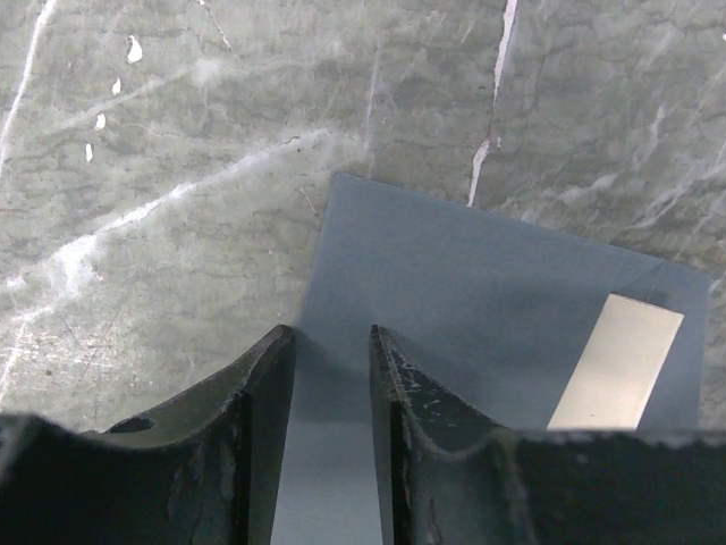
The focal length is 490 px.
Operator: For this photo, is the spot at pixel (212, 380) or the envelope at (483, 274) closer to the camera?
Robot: spot at pixel (212, 380)
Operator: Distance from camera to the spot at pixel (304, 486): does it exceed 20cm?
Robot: No.
